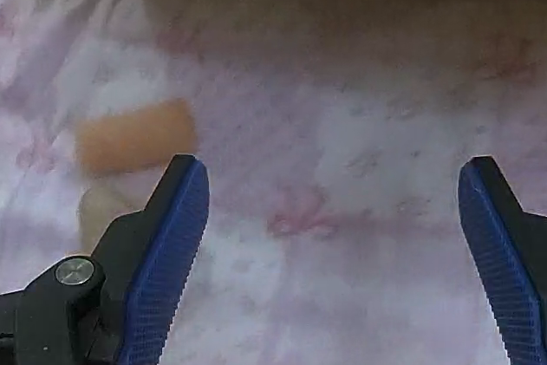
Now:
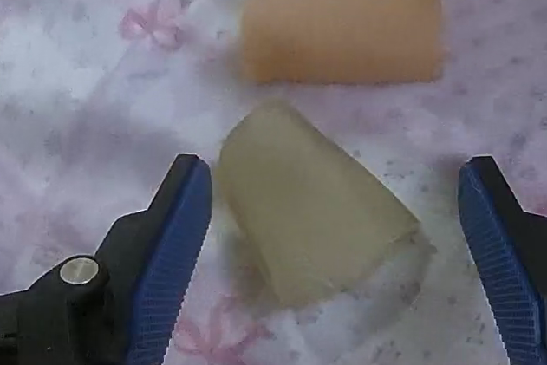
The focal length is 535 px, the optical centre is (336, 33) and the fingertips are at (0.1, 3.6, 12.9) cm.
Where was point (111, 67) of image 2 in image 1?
[15, 187]
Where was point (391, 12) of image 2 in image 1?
[161, 118]
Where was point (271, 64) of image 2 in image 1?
[102, 165]
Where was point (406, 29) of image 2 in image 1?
[171, 125]
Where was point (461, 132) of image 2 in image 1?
[213, 181]
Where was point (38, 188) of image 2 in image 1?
out of view
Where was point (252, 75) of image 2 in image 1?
[92, 174]
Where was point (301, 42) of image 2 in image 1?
[115, 148]
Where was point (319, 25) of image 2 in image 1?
[123, 135]
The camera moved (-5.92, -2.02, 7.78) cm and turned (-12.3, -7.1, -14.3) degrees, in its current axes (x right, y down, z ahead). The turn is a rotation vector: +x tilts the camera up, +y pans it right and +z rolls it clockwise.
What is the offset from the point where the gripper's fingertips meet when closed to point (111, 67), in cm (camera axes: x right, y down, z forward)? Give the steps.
Same point in image 1: (15, 187)
Lens distortion: too large to triangulate
Depth ~ 14.8 cm
Right of the camera ~ -6.7 cm
Down from the camera ~ 1.0 cm
From the fingertips = (right, down, depth) - fingertips = (-6.7, 1.0, 14.8) - (0.1, 3.6, 12.9) = (-6.8, -2.6, 1.9) cm
Is that point where the fingertips would close? no
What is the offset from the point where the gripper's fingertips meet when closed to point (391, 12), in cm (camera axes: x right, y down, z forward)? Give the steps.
Same point in image 1: (161, 118)
Lens distortion: too large to triangulate
Depth ~ 13.3 cm
Right of the camera = (x - centre x) * depth / focal length = (391 - 336) * 13.3 / 535 = 1.4 cm
Down from the camera = (y - centre y) * depth / focal length = (12 - 33) * 13.3 / 535 = -0.5 cm
From the fingertips = (right, down, depth) - fingertips = (1.4, -0.5, 13.3) - (0.1, 3.6, 12.9) = (1.3, -4.1, 0.4) cm
Is that point where the fingertips would close? no
